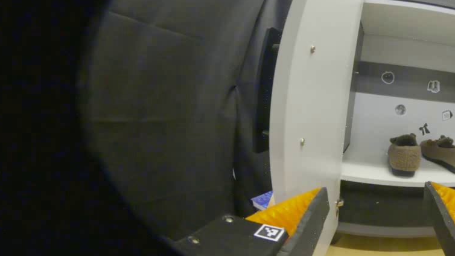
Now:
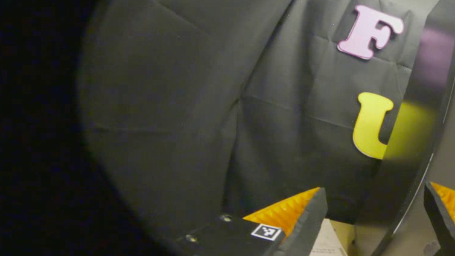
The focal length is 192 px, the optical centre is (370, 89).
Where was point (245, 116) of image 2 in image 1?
[243, 102]
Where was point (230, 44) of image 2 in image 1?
[217, 44]
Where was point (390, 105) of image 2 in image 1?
hidden
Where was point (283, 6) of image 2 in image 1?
[258, 4]
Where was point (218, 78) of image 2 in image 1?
[212, 73]
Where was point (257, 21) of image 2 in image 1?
[236, 21]
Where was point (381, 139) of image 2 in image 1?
hidden
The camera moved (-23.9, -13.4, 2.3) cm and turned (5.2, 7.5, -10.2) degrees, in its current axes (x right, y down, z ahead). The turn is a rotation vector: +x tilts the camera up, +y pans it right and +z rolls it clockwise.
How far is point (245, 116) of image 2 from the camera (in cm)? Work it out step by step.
In image 1: (243, 102)
Lens distortion: too large to triangulate
Depth by eye ≈ 82.3 cm
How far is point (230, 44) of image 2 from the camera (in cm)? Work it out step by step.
In image 1: (217, 44)
Lens distortion: too large to triangulate
Depth by eye ≈ 63.8 cm
